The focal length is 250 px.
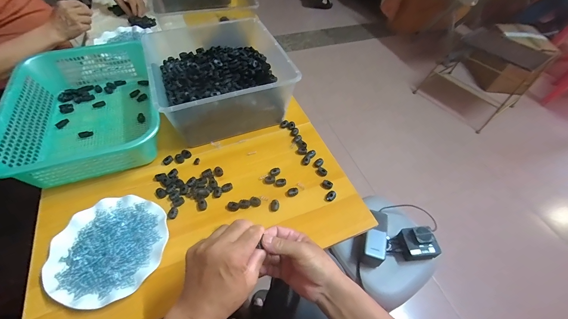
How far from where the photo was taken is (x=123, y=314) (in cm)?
38.7

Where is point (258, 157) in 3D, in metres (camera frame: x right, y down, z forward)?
(-0.058, -0.004, 0.577)

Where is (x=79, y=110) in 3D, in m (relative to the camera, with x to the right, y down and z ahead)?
(-0.516, -0.122, 0.638)

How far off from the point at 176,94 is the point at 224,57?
0.161 metres

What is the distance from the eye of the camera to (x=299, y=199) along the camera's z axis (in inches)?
20.53

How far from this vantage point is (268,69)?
652mm

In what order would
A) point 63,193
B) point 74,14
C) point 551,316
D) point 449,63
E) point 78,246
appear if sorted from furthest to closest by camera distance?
point 449,63 → point 551,316 → point 74,14 → point 63,193 → point 78,246

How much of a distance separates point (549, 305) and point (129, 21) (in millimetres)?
1963

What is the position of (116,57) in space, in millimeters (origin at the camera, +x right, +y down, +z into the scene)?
(-511, -312, 773)

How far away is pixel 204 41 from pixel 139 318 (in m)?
0.835

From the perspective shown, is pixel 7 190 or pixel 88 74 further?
pixel 88 74

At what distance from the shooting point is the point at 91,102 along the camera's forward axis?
25.82 inches

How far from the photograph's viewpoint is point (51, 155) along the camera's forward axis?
538 millimetres

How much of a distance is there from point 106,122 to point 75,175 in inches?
6.84

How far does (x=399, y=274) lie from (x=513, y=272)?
0.961m

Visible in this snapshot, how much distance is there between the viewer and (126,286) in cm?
39.4

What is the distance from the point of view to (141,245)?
430mm

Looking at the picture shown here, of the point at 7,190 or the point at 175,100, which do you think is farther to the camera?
the point at 7,190

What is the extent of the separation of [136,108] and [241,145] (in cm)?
30.2

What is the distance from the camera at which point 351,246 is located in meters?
0.635

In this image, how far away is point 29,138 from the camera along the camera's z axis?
53.4 centimetres

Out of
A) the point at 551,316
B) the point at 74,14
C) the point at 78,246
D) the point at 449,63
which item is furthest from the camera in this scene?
the point at 449,63
